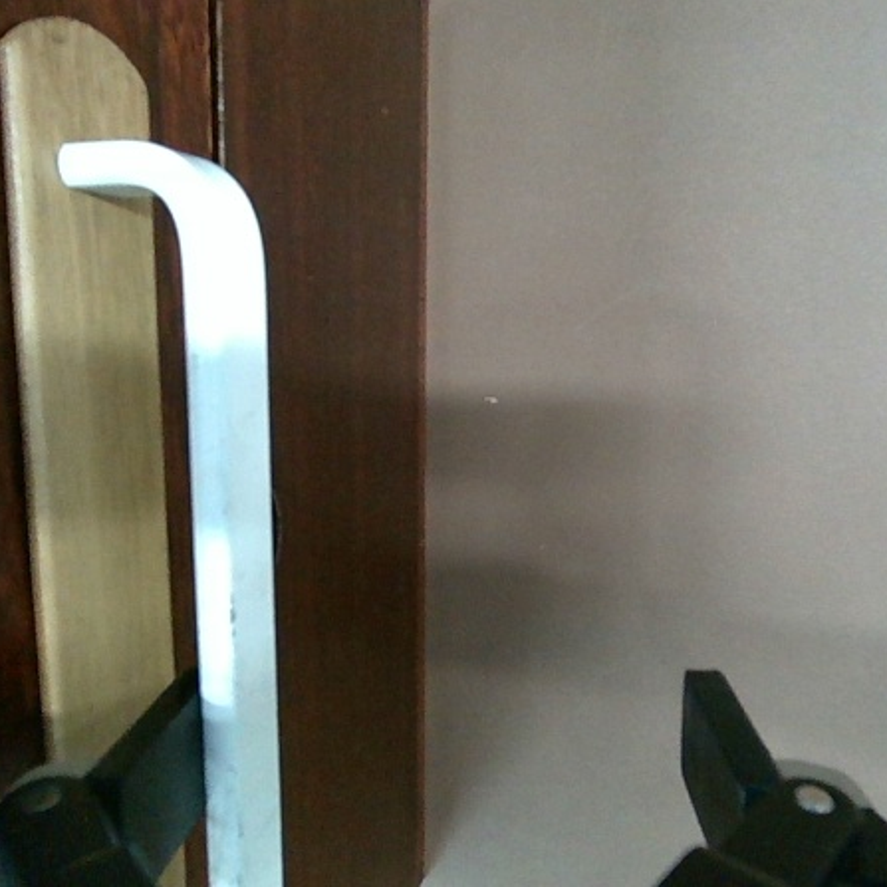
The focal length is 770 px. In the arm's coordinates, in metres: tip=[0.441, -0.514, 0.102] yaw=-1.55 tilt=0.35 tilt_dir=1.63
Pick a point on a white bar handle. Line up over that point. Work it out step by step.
White bar handle: at (223, 251)
Where the gripper would land: (585, 564)
Gap right in the image: about -0.019 m
Gap up in the image: about 0.093 m
Image right, in the arm's axes = (cos(yaw), sin(yaw)) = (cos(-1.55), sin(-1.55)) = (0.021, -1.000)
Image up, in the arm's axes = (-sin(yaw), cos(yaw)) = (1.000, 0.021)
Move = gap right * image right + gap up * image up = -0.019 * (0.021, -1.000) + 0.093 * (1.000, 0.021) = (0.093, 0.021) m
Goal = tip + move = (0.441, -0.514) + (0.093, 0.021) = (0.534, -0.493) m
Distance to move = sqrt(0.093^2 + 0.021^2) = 0.095 m
Lined up before the move (within 0.02 m)? 0.095 >= 0.02, so no
